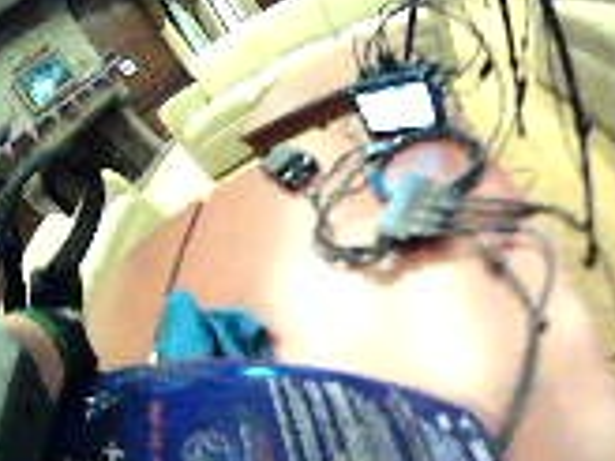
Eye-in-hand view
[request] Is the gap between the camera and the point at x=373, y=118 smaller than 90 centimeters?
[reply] yes
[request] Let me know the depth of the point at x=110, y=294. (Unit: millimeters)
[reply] 718 millimeters
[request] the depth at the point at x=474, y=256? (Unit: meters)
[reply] 0.288 meters
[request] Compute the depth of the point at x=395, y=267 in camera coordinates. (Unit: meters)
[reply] 0.334 meters
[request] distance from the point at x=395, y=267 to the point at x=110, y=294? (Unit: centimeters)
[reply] 75.2 centimeters
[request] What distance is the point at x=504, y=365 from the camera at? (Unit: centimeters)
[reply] 20.5 centimeters
